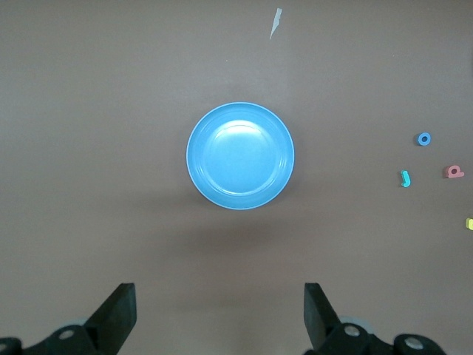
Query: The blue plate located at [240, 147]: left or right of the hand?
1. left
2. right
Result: 2
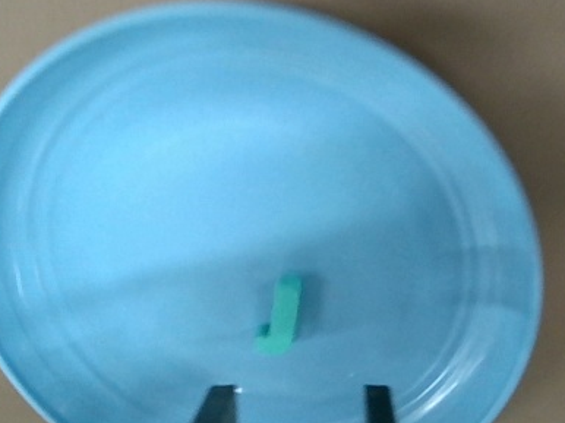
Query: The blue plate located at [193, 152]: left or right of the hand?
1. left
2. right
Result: 1
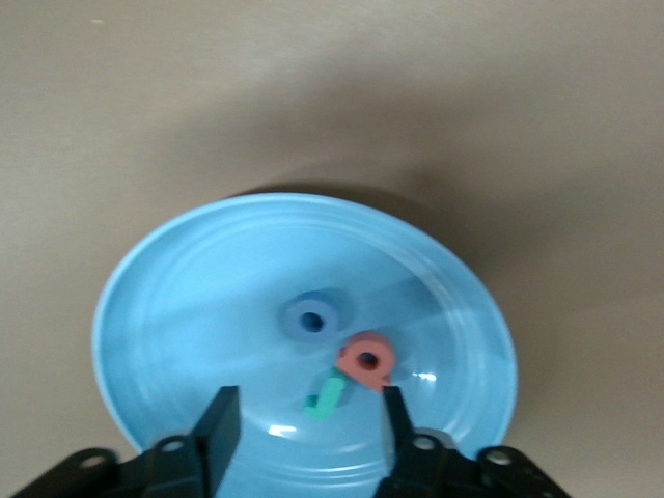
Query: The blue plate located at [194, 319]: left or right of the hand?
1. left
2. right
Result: 1
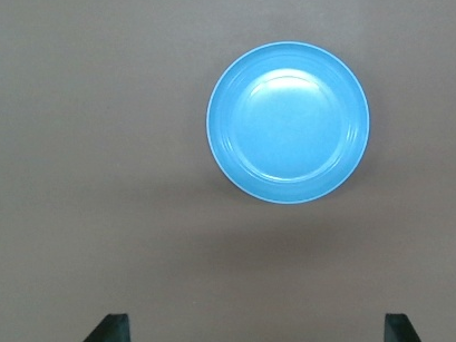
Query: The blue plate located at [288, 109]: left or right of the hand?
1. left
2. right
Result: 2
